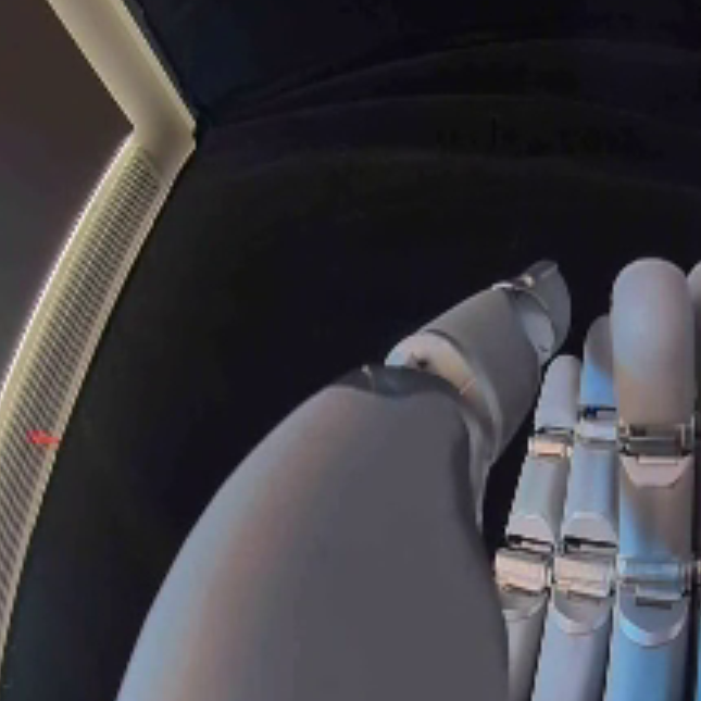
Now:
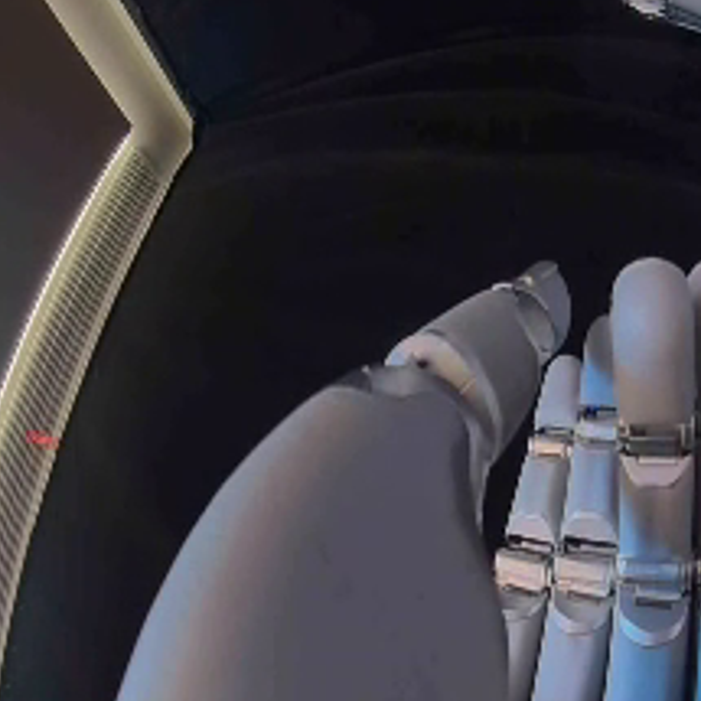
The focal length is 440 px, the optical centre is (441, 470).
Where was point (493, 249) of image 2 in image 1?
[494, 249]
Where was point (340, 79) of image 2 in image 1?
[342, 82]
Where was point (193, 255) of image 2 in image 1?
[195, 257]
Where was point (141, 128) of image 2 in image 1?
[143, 130]
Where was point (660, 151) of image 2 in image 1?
[661, 155]
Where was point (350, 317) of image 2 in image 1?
[350, 320]
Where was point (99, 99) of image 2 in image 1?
[101, 100]
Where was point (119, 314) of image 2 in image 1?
[120, 315]
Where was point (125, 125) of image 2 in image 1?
[127, 126]
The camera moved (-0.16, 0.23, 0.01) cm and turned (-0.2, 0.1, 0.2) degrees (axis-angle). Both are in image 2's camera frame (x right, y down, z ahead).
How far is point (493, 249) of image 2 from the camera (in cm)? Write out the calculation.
Match in image 1: (494, 249)
Lens distortion: too large to triangulate
Estimated depth ≈ 72.9 cm
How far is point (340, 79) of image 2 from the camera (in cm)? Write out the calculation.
Match in image 1: (342, 82)
Lens distortion: too large to triangulate
Estimated depth ≈ 110.9 cm
